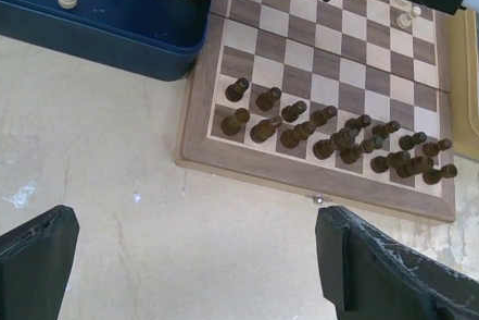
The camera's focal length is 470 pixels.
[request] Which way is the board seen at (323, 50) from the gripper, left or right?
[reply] right
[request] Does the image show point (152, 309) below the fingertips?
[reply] yes
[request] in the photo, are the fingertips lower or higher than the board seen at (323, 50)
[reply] lower
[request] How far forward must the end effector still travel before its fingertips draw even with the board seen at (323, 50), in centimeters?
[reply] 30.0
